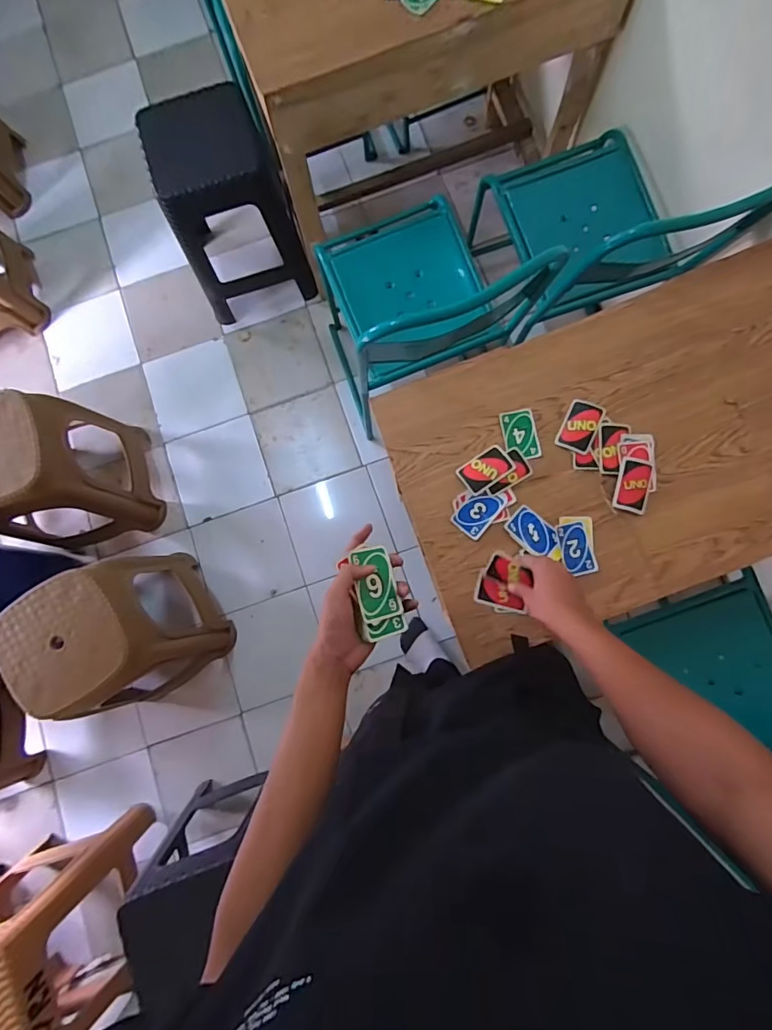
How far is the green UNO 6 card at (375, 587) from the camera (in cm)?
54.4
